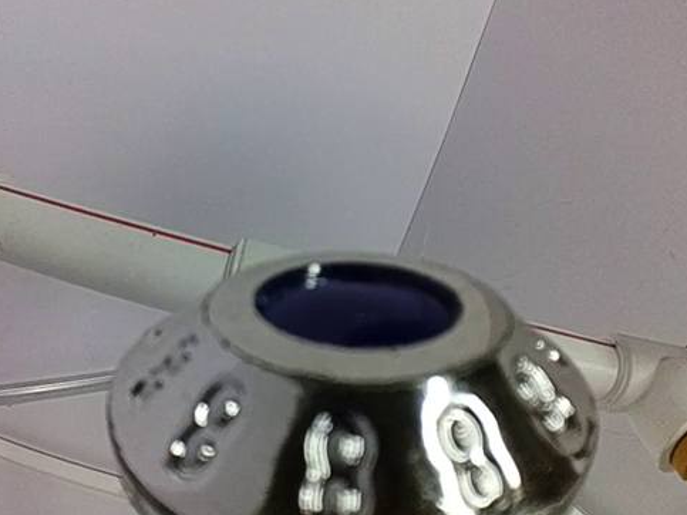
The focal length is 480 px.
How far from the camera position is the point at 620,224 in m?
0.603

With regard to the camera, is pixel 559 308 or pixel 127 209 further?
pixel 559 308

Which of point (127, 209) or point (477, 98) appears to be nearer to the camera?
point (127, 209)

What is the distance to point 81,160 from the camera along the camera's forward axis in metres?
0.456

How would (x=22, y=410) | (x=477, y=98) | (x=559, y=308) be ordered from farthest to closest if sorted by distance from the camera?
(x=477, y=98)
(x=559, y=308)
(x=22, y=410)

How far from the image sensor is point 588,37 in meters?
0.608

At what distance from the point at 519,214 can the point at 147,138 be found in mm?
543

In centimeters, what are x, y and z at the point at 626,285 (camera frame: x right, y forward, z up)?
(39.7, 60.1, -4.2)

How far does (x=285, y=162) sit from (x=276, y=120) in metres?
0.064

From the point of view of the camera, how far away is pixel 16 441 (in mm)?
428

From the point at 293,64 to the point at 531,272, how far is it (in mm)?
462

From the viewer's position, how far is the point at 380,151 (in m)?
0.735

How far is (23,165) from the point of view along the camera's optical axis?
1.362 ft

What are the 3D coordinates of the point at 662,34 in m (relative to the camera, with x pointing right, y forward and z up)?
(0.446, 0.524, 0.305)

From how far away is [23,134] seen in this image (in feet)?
1.315

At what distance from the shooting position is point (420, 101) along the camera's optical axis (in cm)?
73.6

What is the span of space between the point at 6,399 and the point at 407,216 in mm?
696

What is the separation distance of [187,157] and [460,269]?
48.2 cm

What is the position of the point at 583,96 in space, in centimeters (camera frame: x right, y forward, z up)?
(35.4, 62.5, 23.4)

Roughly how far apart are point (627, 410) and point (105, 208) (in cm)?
52.2

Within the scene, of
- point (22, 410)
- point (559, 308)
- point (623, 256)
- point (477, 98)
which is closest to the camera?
point (22, 410)

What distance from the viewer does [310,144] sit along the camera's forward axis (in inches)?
25.39
